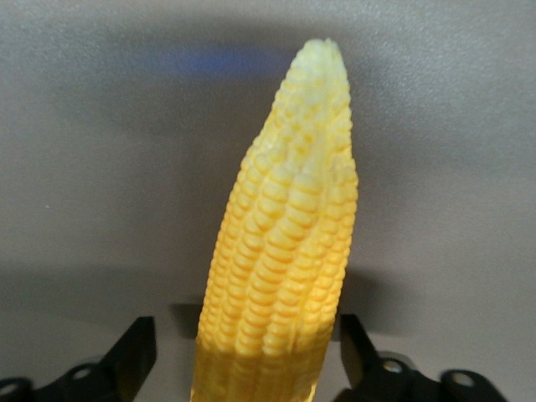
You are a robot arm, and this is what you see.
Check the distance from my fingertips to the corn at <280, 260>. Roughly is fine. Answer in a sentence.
I estimate 8 cm.
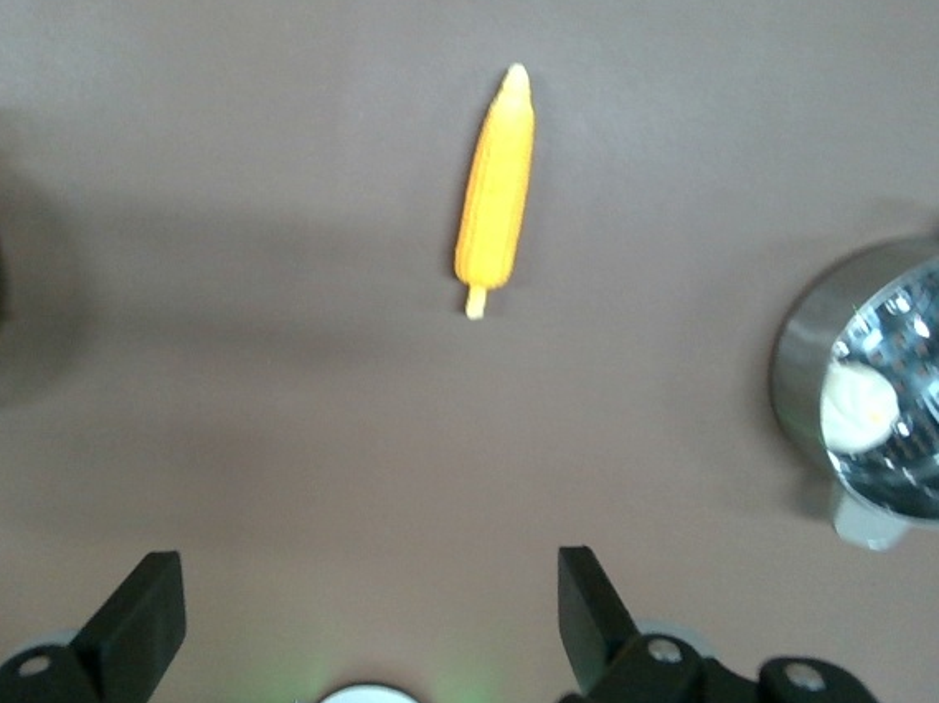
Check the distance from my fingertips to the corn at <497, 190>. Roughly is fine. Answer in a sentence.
I estimate 40 cm.
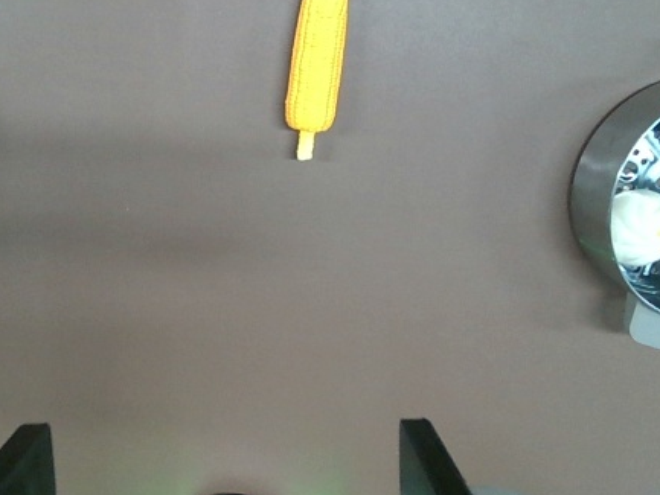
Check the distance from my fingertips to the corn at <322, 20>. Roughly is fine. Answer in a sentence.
I estimate 45 cm.
